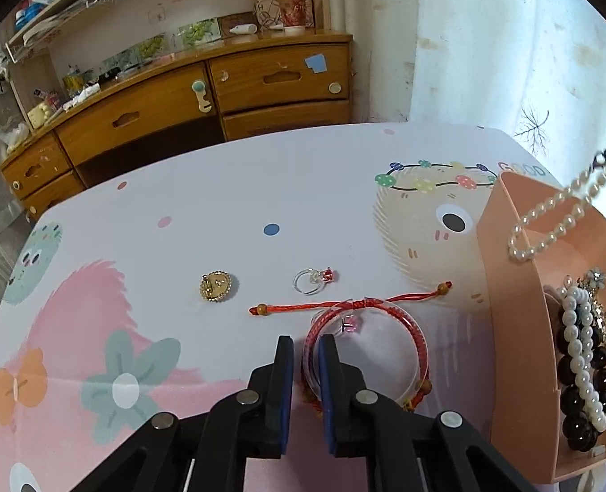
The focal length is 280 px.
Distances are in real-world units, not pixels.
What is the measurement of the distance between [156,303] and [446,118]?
432 millimetres

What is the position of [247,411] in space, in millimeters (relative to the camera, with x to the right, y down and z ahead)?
(-16, 45, 65)

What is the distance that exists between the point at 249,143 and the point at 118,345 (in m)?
0.22

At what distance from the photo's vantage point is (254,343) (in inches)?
5.15

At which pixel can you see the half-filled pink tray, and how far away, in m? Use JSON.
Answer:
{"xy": [513, 308], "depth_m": 0.105}

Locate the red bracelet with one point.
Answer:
(370, 352)

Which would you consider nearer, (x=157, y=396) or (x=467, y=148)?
(x=157, y=396)

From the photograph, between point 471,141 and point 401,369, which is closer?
point 401,369

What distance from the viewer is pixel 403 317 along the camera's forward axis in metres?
0.13

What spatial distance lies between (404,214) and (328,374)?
0.13m

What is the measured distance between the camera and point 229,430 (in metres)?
0.06

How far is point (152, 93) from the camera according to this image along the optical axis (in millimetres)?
535

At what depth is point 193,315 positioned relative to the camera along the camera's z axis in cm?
14.3

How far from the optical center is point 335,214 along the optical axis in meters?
0.19

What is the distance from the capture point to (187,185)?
22.9cm

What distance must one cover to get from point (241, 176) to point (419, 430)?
0.718ft

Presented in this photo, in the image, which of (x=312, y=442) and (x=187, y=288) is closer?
(x=312, y=442)

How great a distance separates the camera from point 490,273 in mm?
140

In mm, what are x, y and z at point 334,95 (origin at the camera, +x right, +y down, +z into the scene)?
(81, -391, 631)

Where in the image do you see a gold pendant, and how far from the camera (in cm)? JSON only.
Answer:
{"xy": [215, 286], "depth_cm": 15.5}
